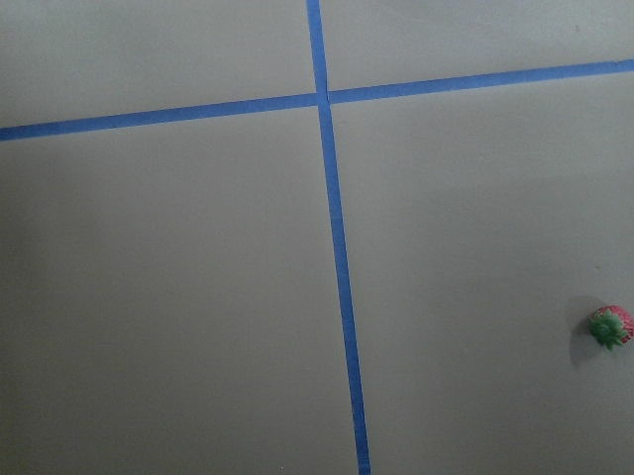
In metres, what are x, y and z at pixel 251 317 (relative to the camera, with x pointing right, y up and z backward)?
(-0.053, -0.062, -0.370)

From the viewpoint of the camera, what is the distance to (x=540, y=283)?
1.223 ft

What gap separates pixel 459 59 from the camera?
0.361 meters

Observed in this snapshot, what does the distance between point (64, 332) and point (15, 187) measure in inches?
4.75

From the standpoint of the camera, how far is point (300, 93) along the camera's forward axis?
0.361m

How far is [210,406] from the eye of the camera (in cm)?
37.4

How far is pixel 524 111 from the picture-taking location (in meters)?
0.365

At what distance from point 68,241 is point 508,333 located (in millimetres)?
360

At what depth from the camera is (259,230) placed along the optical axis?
366 mm

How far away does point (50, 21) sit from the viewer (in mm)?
355

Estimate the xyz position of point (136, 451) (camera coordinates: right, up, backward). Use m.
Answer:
(-0.148, -0.173, -0.375)

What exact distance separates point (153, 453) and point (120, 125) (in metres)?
0.266

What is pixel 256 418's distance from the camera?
375 mm

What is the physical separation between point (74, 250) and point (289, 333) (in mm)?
183

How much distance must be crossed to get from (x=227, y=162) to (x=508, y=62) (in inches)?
9.25

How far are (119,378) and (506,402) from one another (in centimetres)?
31.6

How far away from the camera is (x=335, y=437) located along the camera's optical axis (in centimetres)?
37.7

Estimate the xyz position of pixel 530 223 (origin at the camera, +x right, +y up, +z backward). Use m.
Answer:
(0.171, 0.014, -0.370)
